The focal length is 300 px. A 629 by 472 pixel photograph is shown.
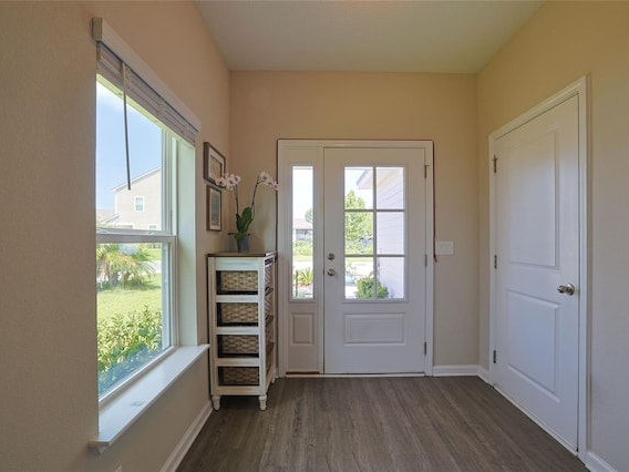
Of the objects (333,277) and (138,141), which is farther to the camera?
(333,277)

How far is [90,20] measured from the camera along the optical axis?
1.03 meters

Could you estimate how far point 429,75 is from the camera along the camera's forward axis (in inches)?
102

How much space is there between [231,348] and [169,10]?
2039mm

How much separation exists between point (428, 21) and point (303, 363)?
9.06 ft

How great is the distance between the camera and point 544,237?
183 centimetres

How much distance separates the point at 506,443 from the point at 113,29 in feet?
9.13

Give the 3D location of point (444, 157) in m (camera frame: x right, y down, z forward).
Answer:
(1.16, -0.69, 2.61)

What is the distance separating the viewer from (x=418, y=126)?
2.61 metres

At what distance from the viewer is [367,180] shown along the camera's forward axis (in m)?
2.61

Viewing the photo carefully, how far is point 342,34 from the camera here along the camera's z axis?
2132mm

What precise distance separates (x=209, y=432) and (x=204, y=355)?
0.45 meters

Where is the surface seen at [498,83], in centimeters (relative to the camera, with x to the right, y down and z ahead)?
(146, -120, 231)

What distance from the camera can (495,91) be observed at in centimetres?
235

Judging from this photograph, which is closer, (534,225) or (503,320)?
(534,225)

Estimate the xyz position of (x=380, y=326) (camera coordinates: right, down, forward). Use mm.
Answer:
(584, 791, 2614)

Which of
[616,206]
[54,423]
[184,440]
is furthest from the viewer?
[184,440]

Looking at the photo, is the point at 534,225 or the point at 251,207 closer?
the point at 534,225

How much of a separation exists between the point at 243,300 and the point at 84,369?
1084 millimetres

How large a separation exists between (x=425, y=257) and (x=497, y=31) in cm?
175

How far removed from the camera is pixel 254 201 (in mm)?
2594

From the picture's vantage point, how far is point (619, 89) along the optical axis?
1.38 meters

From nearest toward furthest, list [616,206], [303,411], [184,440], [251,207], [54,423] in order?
1. [54,423]
2. [616,206]
3. [184,440]
4. [303,411]
5. [251,207]
